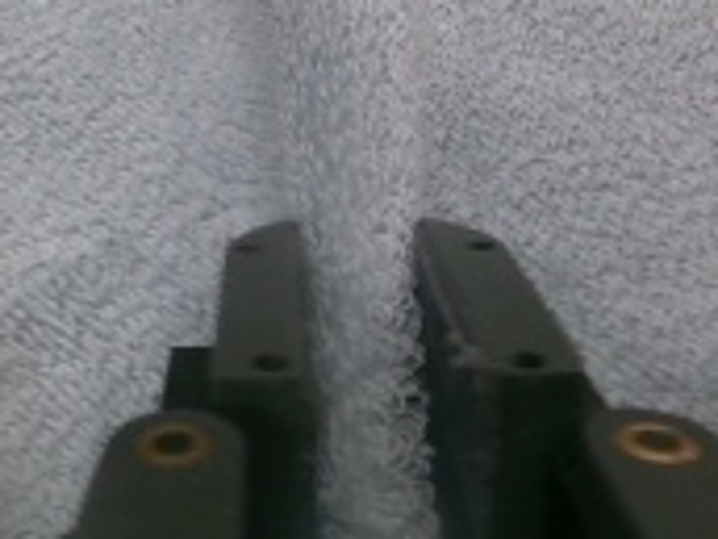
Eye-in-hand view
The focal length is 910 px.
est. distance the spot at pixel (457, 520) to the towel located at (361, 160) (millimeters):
45
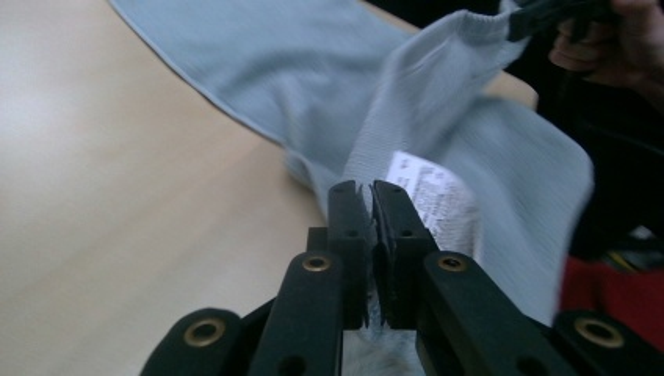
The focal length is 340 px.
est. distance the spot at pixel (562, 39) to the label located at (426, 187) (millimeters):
273
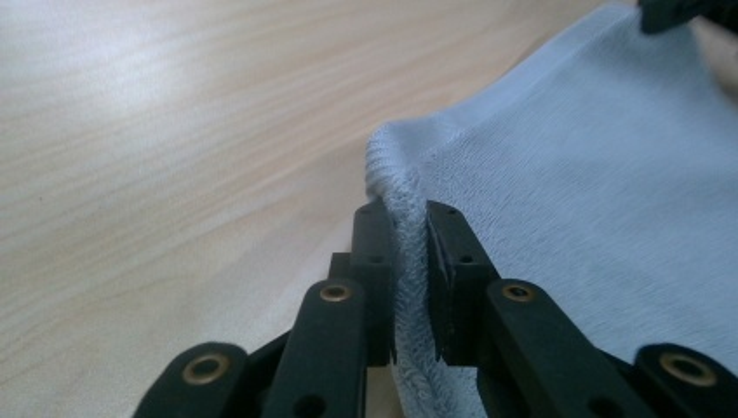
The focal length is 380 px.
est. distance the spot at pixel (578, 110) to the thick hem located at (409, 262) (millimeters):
189
